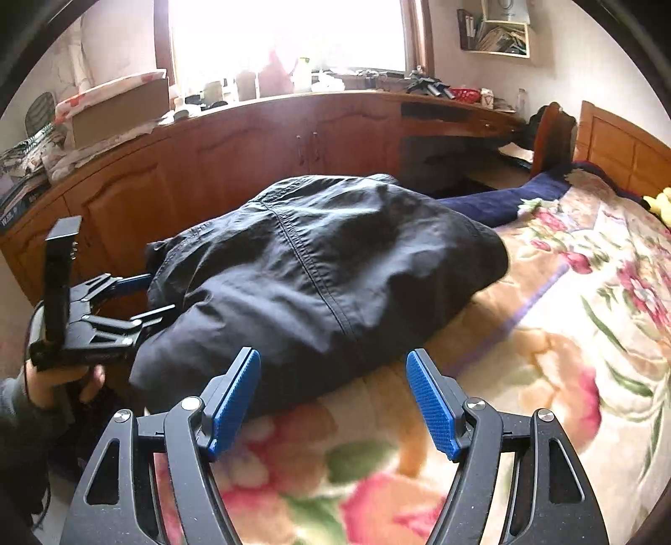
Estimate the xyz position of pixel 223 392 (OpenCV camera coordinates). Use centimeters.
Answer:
(-3.7, 3.5, 7.9)

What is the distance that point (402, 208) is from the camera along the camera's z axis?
23.6cm

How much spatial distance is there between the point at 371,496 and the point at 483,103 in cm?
170.9

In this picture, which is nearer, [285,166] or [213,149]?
[213,149]

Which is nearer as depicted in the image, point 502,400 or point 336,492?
point 336,492

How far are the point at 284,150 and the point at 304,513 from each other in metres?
0.890

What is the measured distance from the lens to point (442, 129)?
39.83 inches

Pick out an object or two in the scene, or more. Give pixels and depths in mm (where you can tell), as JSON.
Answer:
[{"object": "jacket", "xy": [319, 268], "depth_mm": 199}, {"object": "floral blanket", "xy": [545, 336], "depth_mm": 225}, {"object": "chair", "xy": [550, 134]}]

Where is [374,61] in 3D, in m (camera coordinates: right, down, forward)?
(0.202, -1.124, 0.952)

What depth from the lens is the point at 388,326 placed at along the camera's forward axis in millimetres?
188

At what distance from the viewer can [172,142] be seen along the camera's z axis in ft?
1.820

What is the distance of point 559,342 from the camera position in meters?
0.216

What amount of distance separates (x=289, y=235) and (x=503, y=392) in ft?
0.764

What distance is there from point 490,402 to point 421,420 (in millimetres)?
66

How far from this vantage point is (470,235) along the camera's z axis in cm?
22.0

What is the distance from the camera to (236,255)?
0.215 m

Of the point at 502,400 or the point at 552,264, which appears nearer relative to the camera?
the point at 502,400

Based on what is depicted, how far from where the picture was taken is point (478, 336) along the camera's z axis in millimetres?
237
